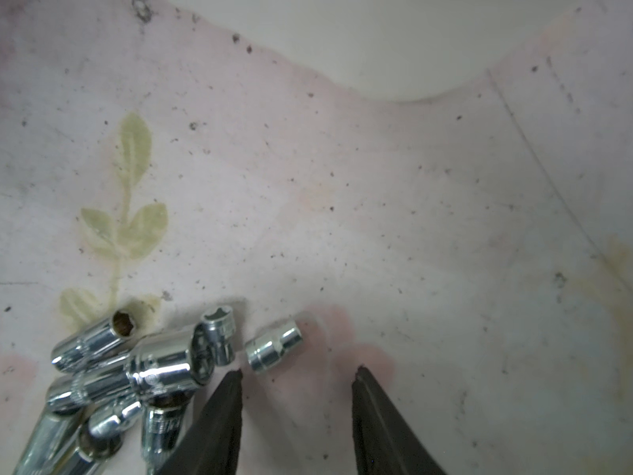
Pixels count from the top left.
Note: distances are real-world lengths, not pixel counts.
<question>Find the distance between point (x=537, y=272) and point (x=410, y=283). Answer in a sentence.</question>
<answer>It's about 1.8 inches.</answer>
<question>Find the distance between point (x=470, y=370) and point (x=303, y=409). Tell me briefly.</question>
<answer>2.5 inches</answer>
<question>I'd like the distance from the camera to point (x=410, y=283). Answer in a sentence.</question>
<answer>The depth is 4.0 inches.</answer>
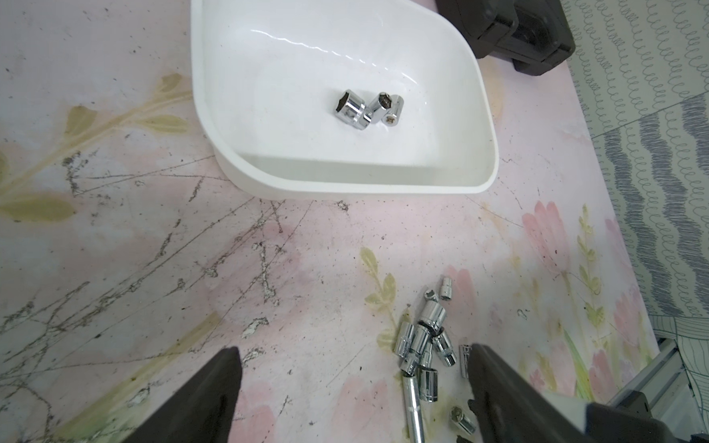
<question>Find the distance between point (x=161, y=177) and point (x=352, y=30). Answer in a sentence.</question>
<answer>It's about 7.9 inches.</answer>
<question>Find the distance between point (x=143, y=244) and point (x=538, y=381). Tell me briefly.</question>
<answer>15.8 inches</answer>
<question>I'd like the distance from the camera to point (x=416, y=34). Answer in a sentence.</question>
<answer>The depth is 10.3 inches.</answer>
